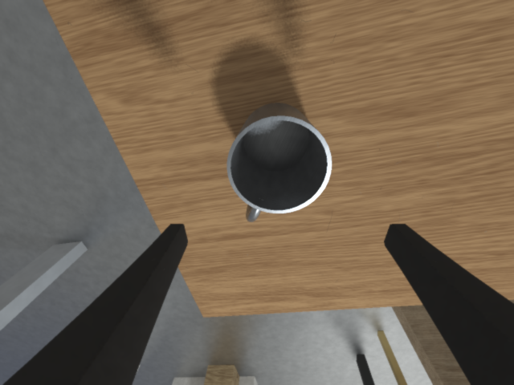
Input: Which direction, left or right, aligns the end effector with the spot at <292, 156>? Answer in JSON.
Output: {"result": "right"}
Input: Which direction, left or right, aligns the end effector with the spot at <377, 173>? Answer in JSON.
Output: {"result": "right"}
Input: Which direction, left or right, aligns the end effector with the spot at <134, 66>? Answer in JSON.
Output: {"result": "left"}
Input: In the gripper frame, how far must I translate up or down so I'm aligned with the spot at <134, 66>? Use inches. Answer in JSON. Use signs: + is up.
Output: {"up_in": 3.1}
